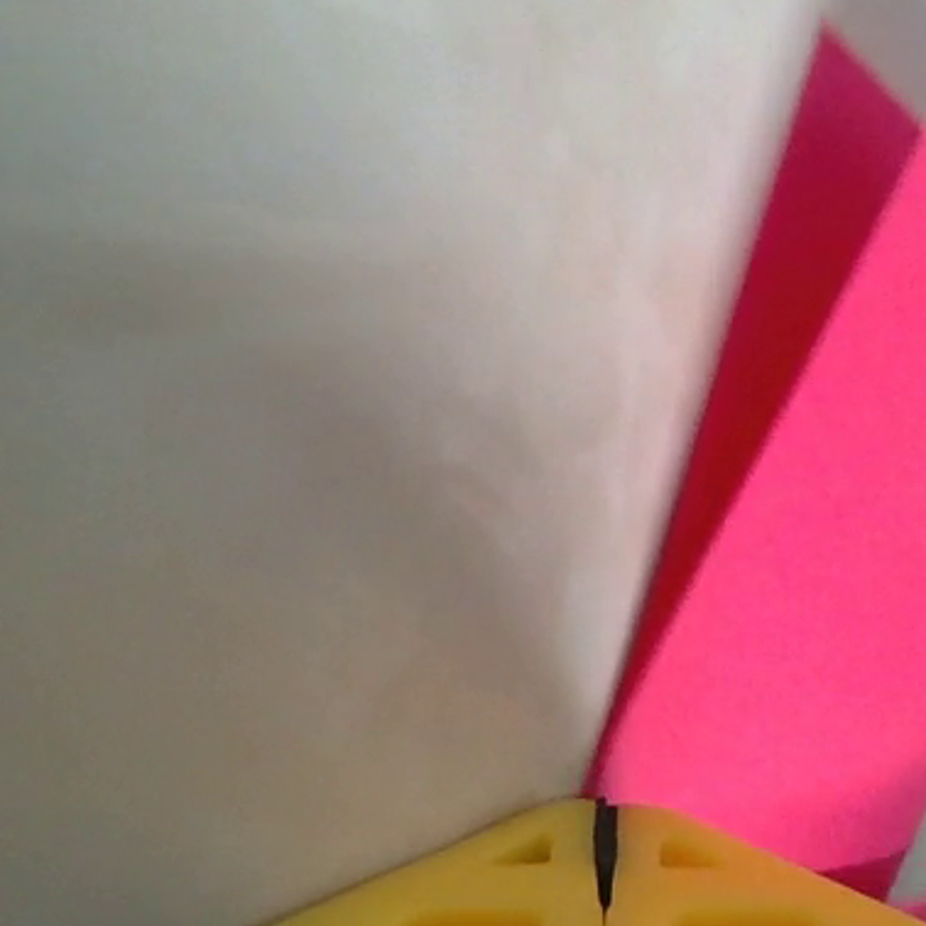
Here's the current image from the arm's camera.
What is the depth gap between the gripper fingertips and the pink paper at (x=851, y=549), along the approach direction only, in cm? 3.3
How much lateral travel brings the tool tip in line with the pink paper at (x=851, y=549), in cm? right 2.9
